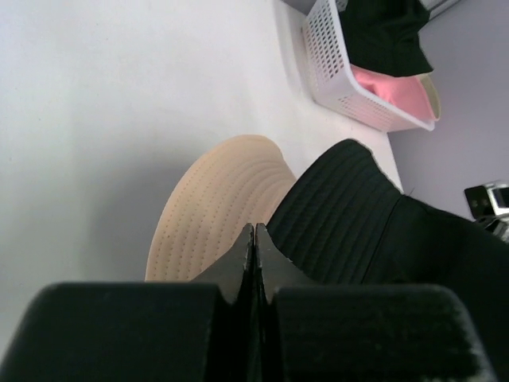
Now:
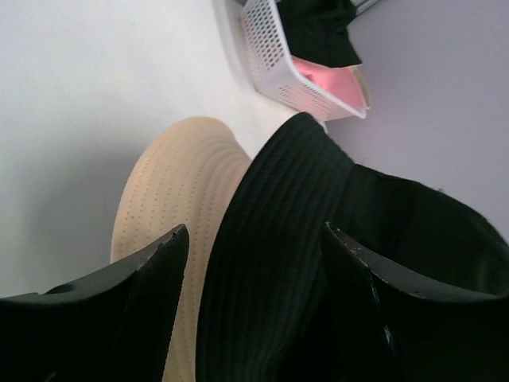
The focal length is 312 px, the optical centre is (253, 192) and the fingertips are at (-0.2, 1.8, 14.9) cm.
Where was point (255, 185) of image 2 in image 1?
[290, 215]
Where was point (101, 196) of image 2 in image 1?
[154, 204]
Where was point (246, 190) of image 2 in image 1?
[281, 219]
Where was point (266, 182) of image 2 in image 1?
[301, 212]
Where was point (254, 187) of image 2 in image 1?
[290, 217]
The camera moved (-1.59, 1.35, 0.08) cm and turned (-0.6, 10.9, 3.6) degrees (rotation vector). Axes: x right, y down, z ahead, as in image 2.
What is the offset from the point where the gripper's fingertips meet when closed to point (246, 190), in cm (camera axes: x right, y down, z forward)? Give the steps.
Same point in image 1: (281, 219)
Lens distortion: small
With the camera's turn undone = (281, 219) rotated by (0.6, -10.9, -3.6) degrees = (223, 216)
Disparity in y = 216 − 190 = 26 px
Pixels from centre = 216 − 192 = 24 px
Depth = (focal length × move down − pixels from centre × move ahead) / disparity = (312 × 1.35 − 24 × 0.08) / 26 = (421.2 − 1.92) / 26 = 419.28 / 26 = 16.1 cm
Right of the camera = (x − centre x) × depth / focal length = (246 − 253) × 16.1 / 312 = -0.4 cm
Down from the camera = (y − centre y) × depth / focal length = (190 − 192) × 16.1 / 312 = -0.1 cm
From the fingertips = (right, down, depth) − fingertips = (-0.4, -0.1, 16.1) − (-0.2, 1.8, 14.9) = (-0.2, -1.9, 1.2) cm
Would the fingertips close on that exact spot? no
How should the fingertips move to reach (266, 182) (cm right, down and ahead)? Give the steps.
Same point in image 1: (301, 212)
Lens distortion: small
With the camera's turn undone = (301, 212) rotated by (0.6, -10.9, -3.6) degrees = (242, 207)
Disparity in y = 207 − 182 = 25 px
Pixels from centre = 207 − 192 = 15 px
Depth = (focal length × move down − pixels from centre × move ahead) / disparity = (312 × 1.35 − 15 × 0.08) / 25 = (421.2 − 1.2) / 25 = 420 / 25 = 16.8 cm
Right of the camera = (x − centre x) × depth / focal length = (266 − 253) × 16.8 / 312 = 0.7 cm
Down from the camera = (y − centre y) × depth / focal length = (182 − 192) × 16.8 / 312 = -0.5 cm
From the fingertips = (right, down, depth) − fingertips = (0.7, -0.5, 16.8) − (-0.2, 1.8, 14.9) = (0.9, -2.3, 1.9) cm
Would the fingertips close on that exact spot? no
